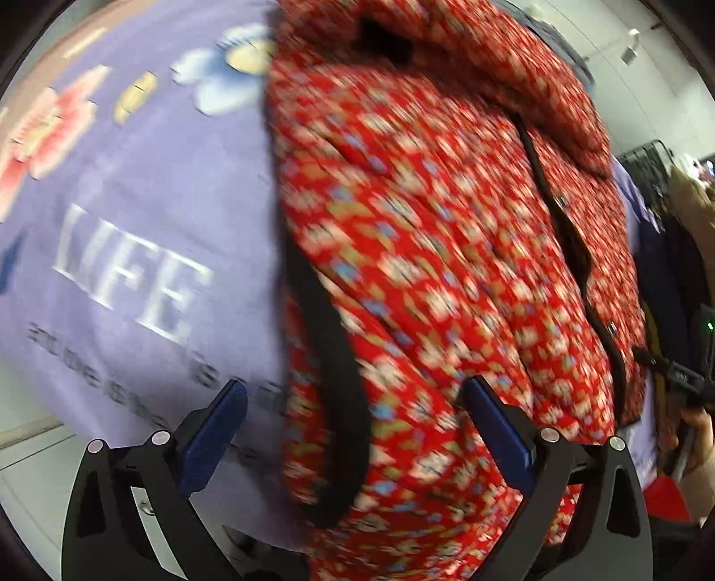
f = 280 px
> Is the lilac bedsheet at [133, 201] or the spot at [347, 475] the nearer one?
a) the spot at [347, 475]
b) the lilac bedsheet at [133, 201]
a
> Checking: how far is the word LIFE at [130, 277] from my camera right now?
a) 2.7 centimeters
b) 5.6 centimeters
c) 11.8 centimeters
c
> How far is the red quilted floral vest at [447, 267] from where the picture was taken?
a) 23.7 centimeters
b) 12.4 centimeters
b
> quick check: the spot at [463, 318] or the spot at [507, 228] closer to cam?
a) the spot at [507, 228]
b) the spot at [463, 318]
b
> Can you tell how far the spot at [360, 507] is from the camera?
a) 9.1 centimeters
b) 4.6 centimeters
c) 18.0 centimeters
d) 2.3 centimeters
a
